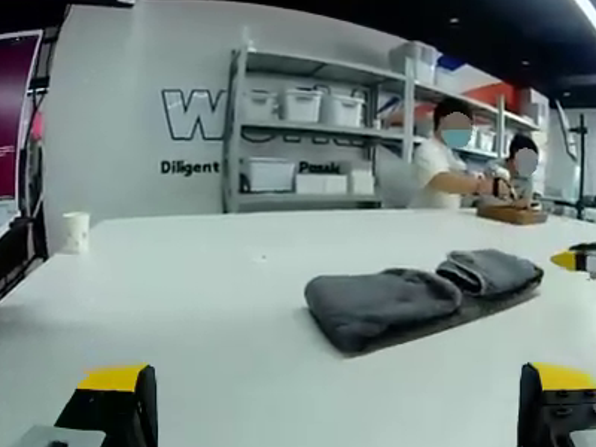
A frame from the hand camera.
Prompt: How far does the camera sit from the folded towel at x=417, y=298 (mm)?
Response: 351 mm

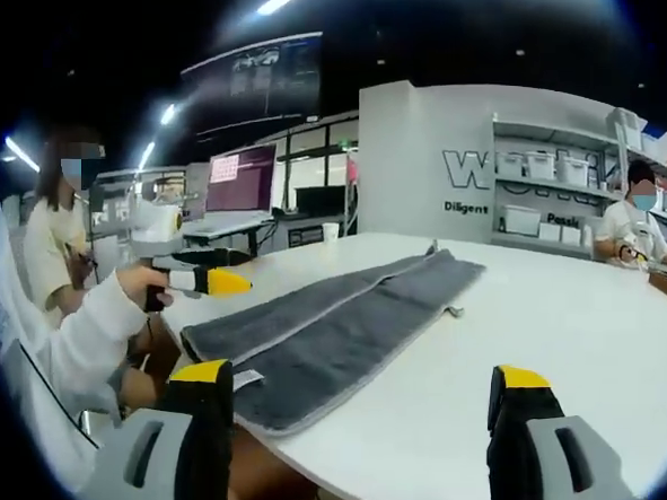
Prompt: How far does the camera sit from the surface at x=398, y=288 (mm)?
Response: 442 mm

